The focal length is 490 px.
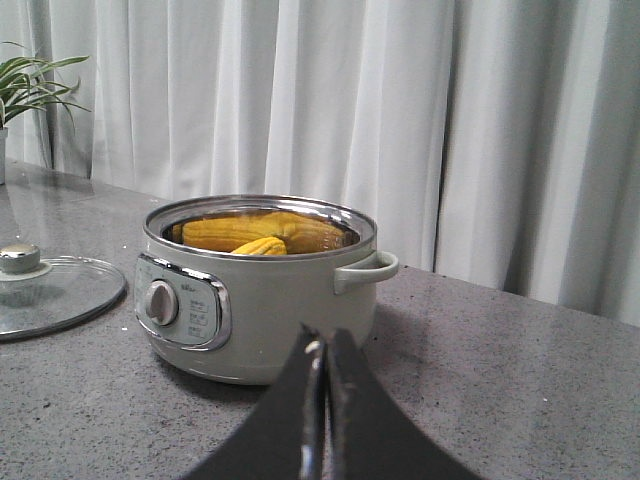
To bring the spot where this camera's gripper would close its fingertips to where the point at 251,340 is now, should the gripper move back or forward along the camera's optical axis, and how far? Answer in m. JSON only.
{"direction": "forward", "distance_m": 0.301}

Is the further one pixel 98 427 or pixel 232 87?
pixel 232 87

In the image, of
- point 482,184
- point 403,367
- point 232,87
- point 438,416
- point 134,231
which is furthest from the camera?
point 232,87

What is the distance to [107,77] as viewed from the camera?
1197mm

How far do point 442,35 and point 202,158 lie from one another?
1.948 ft

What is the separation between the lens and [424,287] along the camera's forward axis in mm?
713

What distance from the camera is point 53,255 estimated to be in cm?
74.8

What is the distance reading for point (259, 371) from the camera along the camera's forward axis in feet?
1.40

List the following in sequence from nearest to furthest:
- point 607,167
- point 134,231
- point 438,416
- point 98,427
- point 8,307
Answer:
point 98,427 < point 438,416 < point 8,307 < point 607,167 < point 134,231

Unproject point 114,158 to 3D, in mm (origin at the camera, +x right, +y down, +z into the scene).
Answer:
(-534, -181, 1256)

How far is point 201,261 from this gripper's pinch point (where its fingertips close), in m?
0.31

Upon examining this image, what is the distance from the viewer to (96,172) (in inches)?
51.80

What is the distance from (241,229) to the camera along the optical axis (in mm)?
599

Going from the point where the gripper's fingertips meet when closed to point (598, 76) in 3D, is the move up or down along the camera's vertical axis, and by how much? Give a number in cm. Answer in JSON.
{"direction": "up", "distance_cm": 22.3}

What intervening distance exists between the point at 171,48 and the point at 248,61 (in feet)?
0.68

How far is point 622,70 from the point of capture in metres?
0.62

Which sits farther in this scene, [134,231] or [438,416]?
[134,231]

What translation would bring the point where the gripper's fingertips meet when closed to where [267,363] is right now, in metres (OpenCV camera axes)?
(-0.050, 0.084, 0.308)

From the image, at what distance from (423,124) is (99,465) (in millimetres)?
594

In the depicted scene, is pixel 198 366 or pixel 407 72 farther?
pixel 407 72

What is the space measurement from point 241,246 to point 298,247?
0.226ft

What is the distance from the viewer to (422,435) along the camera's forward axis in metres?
0.07

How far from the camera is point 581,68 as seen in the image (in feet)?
2.06

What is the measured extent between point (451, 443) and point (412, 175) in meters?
0.45

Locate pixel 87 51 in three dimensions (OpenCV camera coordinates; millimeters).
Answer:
(-591, -445, 1235)

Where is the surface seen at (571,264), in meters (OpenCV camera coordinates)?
(0.341, 0.048, 0.680)

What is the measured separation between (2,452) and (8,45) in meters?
1.35
